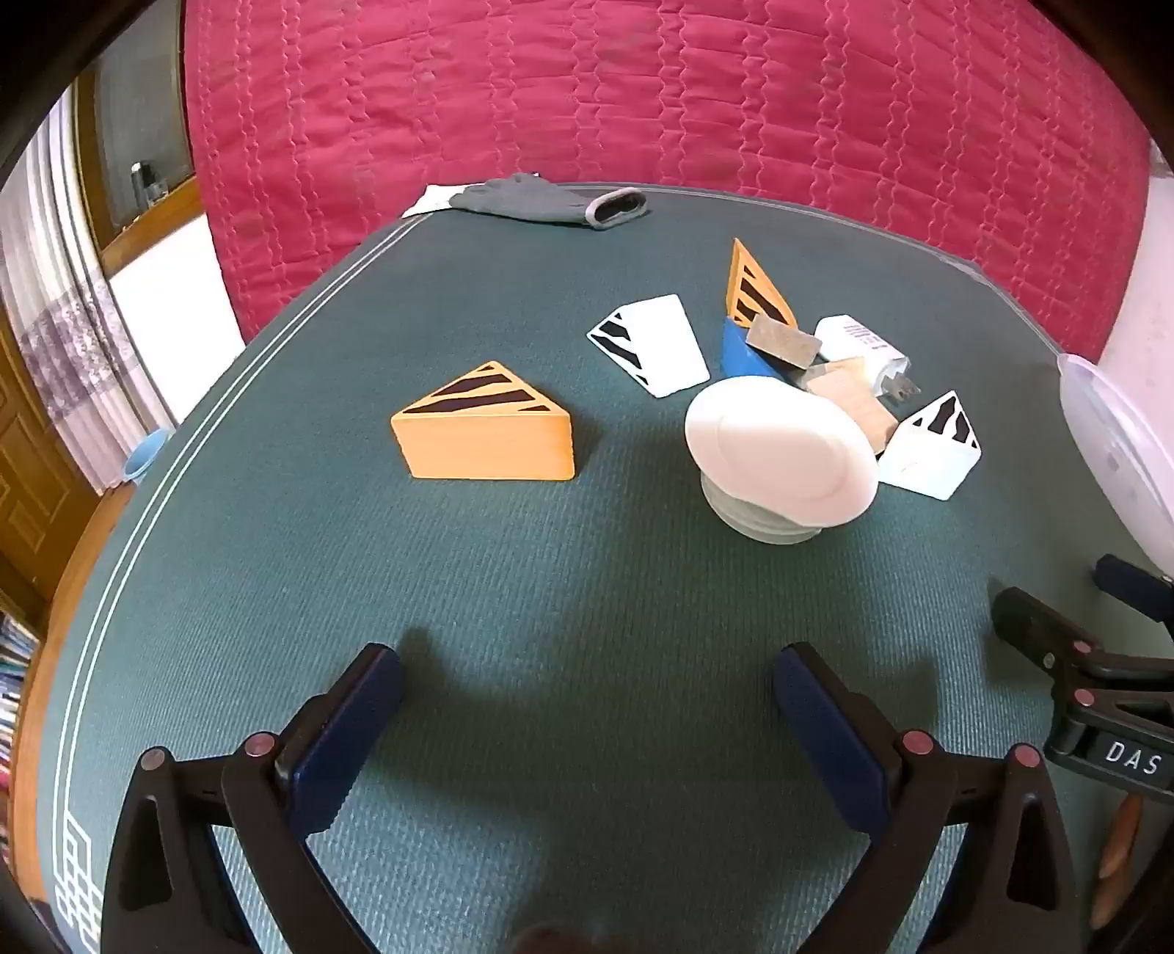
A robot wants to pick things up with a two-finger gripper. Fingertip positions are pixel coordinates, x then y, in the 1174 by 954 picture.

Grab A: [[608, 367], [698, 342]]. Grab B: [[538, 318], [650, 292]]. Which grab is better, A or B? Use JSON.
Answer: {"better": "A", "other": "misses"}

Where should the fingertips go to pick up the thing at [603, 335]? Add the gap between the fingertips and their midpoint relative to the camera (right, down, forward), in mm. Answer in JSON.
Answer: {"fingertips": [[587, 366], [698, 330]], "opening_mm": 62, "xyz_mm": [25, -75, 188]}

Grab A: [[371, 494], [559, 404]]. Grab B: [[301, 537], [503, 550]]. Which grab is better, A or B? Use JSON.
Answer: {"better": "A", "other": "misses"}

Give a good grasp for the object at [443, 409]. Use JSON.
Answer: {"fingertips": [[390, 461], [595, 467]]}

